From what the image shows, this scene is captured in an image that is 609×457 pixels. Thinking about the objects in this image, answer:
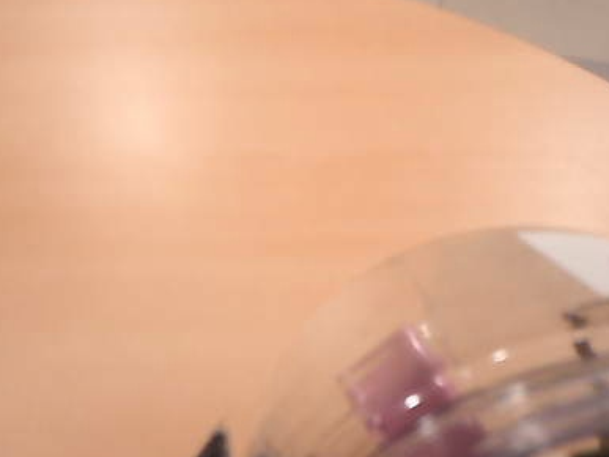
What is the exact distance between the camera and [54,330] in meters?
0.29

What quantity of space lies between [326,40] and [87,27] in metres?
0.15

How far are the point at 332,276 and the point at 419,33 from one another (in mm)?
191

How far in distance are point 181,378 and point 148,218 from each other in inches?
3.38

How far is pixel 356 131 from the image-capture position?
0.36m

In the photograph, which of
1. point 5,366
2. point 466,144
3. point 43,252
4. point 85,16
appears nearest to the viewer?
point 5,366

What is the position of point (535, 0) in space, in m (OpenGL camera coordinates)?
(0.636, 0.625, -1.926)

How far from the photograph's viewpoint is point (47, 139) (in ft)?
1.19

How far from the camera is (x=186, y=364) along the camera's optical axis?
27.6 cm

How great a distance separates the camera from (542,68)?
397 millimetres

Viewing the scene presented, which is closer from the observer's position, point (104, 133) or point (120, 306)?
point (120, 306)

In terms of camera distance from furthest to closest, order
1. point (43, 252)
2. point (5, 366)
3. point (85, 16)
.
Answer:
point (85, 16) → point (43, 252) → point (5, 366)

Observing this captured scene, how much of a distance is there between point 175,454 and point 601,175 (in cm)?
22.9

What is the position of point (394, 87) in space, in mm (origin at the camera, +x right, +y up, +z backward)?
(50, 78, -389)

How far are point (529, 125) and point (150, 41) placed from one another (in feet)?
0.74

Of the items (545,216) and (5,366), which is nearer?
(5,366)

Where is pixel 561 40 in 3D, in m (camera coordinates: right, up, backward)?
(0.648, 0.475, -1.778)

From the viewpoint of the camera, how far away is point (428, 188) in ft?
1.10

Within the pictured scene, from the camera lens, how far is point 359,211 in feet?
1.07

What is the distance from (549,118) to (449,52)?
0.246ft

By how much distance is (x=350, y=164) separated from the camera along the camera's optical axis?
1.142 ft

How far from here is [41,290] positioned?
0.30 meters

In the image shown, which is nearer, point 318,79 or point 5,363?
point 5,363
